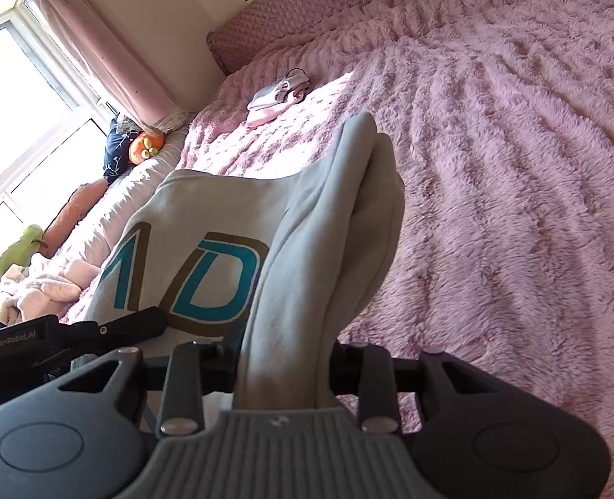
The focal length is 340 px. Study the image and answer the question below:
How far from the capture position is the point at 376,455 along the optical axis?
0.053 metres

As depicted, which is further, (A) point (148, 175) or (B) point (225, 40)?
(B) point (225, 40)

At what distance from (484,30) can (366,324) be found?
99.2 cm

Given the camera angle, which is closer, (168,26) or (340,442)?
(340,442)

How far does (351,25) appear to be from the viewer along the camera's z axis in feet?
4.618

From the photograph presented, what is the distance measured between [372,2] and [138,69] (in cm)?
120.3

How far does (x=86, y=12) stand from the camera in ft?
3.750

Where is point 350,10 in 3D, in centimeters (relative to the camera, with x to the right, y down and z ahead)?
(24.5, -121.7, 144.0)

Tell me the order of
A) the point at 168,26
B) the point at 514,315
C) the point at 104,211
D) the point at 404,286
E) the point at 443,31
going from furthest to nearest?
the point at 168,26, the point at 104,211, the point at 443,31, the point at 404,286, the point at 514,315

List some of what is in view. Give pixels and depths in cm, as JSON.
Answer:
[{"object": "pink fleece blanket", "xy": [512, 168], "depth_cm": 36.1}]

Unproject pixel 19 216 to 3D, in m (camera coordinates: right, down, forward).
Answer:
(-1.656, -0.190, 1.468)

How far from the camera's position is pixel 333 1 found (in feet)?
4.844

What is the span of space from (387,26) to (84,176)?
6.392 ft

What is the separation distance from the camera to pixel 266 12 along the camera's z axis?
1666 mm

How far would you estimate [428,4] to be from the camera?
1.076m

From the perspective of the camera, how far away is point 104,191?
1.561m

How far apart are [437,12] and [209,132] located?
1108mm

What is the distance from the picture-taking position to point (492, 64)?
1.918 ft
